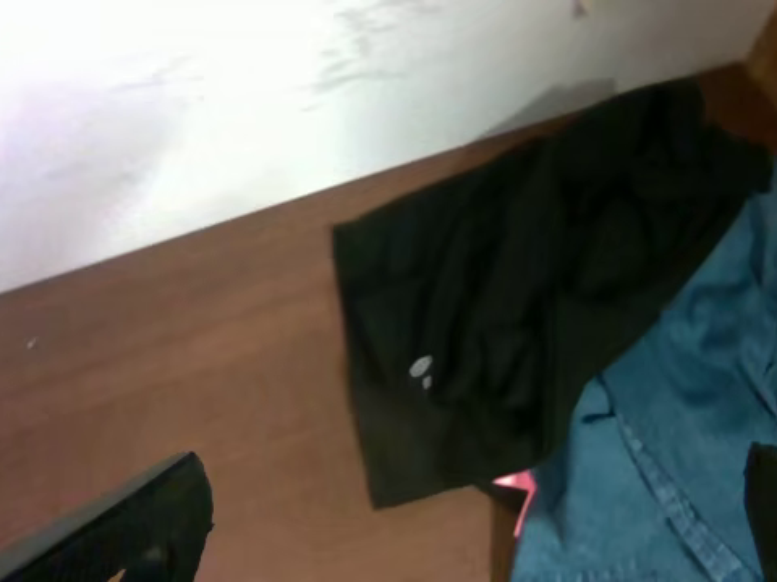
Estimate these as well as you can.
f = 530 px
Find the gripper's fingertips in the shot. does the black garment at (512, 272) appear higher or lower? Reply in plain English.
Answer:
In the shot, the black garment at (512, 272) appears higher than the gripper's fingertips.
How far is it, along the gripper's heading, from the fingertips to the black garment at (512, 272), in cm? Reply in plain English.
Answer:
The fingertips would draw even with the black garment at (512, 272) after a forward move of 29.1 centimeters.
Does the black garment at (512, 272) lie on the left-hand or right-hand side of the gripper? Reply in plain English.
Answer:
From the hand's current position, the black garment at (512, 272) is to the right.
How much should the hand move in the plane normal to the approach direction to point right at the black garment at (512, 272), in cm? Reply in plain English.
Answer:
The alignment correction needed for the black garment at (512, 272) in the gripper's own frame is 3.8 centimeters to the right and 8.0 centimeters down.
